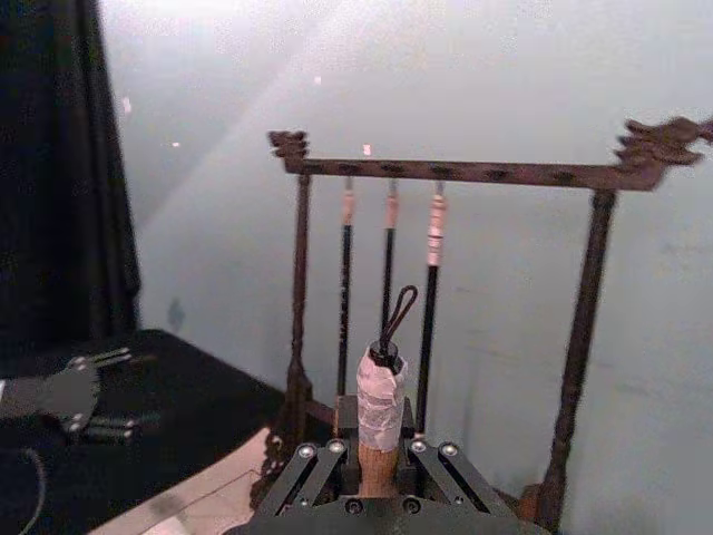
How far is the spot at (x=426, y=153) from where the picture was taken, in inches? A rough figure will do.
I'd estimate 18 in.
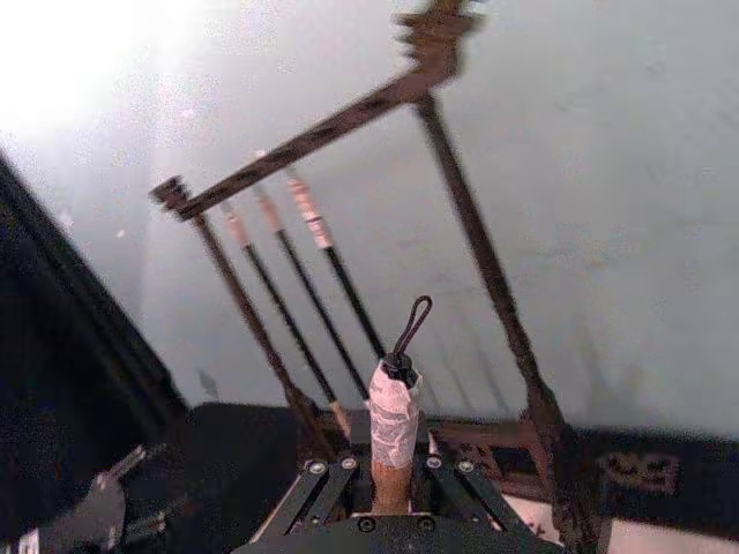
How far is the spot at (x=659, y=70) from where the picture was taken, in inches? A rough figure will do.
I'd estimate 11 in.
